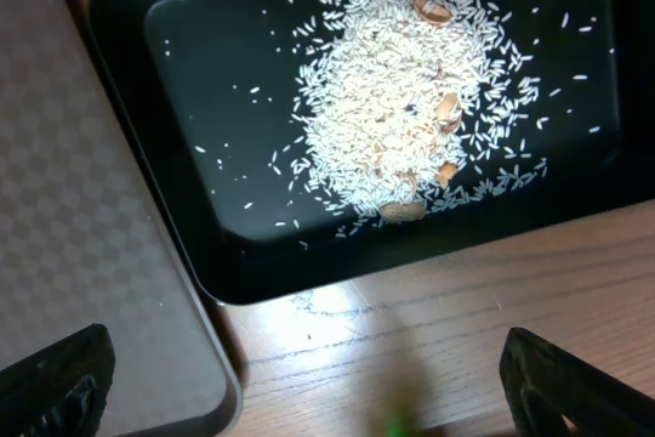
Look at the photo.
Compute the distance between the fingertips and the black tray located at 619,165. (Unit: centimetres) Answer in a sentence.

Distance from the claw tips to the black tray located at 619,165 is estimated at 24.7 cm.

